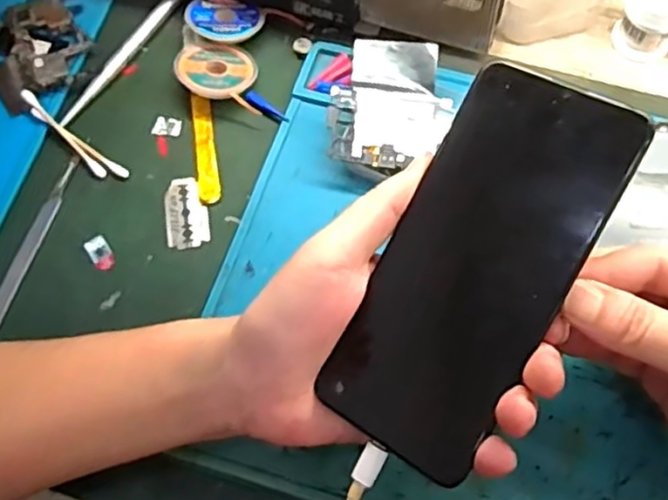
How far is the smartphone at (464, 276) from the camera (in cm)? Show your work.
Opposite edges: (577, 89), (380, 448)
Physical size across the line of sight ≈ 16.1 cm
Apparent size = √((577 − 380)² + (448 − 89)²) = 409 px
Focal length ≈ 680 px
Distance = focal length × physical size / apparent size = 680 × 16.1 / 409 = 26.8 cm
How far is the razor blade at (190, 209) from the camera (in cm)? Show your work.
Opposite edges: (183, 177), (189, 249)
Physical size across the line of sight ≈ 3.9 cm
Apparent size = √((189 − 183)² + (249 − 177)²) = 72 px
Distance = focal length × physical size / apparent size = 680 × 3.9 / 72 = 36.8 cm
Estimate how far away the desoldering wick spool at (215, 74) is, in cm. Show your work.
Opposite edges: (174, 73), (258, 73)
Physical size across the line of sight ≈ 4.9 cm
Apparent size = 258 − 174 = 84 px
Distance = focal length × physical size / apparent size = 680 × 4.9 / 84 = 39.7 cm
